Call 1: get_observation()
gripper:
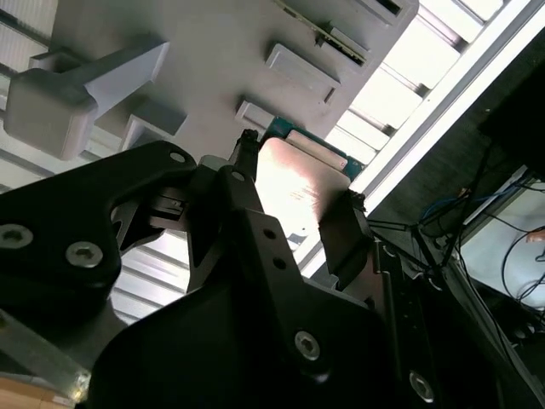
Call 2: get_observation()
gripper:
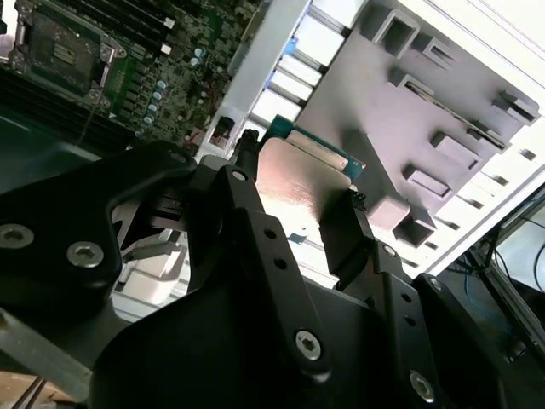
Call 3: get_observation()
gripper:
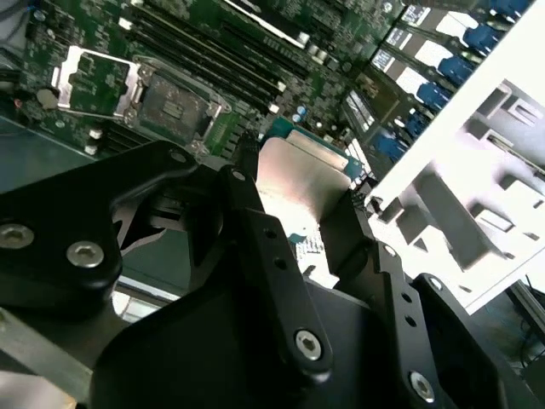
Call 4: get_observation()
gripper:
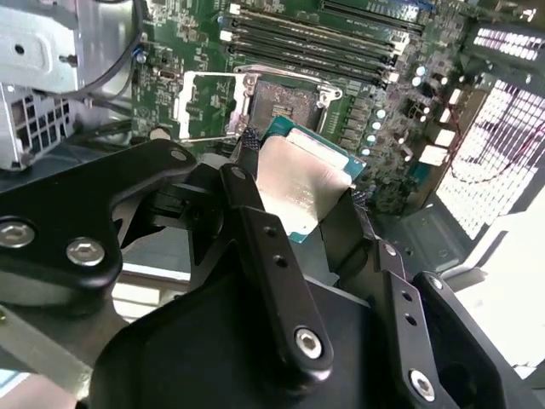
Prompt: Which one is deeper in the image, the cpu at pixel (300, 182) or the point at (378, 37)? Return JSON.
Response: {"result": "point at (378, 37)"}

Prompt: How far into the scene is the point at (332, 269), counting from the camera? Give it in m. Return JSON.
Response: {"result_m": 0.134}

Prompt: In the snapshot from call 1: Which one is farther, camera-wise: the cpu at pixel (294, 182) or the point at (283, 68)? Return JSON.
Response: {"result": "point at (283, 68)"}

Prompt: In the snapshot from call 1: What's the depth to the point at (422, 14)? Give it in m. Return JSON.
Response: {"result_m": 0.239}

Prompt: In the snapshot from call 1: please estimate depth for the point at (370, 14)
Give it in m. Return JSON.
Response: {"result_m": 0.233}

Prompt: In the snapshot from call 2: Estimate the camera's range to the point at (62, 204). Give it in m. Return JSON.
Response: {"result_m": 0.072}

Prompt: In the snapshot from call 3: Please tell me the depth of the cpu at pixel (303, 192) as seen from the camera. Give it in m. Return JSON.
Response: {"result_m": 0.147}

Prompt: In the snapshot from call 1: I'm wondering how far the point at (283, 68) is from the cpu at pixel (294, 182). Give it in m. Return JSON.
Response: {"result_m": 0.133}

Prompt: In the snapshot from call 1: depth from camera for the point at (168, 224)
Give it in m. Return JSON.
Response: {"result_m": 0.105}

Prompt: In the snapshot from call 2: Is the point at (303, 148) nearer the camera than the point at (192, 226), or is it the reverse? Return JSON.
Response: {"result": "point at (192, 226)"}

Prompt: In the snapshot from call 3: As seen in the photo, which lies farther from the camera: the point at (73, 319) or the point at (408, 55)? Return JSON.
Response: {"result": "point at (408, 55)"}

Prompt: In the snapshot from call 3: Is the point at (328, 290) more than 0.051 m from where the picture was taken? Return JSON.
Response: {"result": true}

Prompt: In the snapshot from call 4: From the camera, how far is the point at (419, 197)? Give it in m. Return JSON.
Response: {"result_m": 0.352}

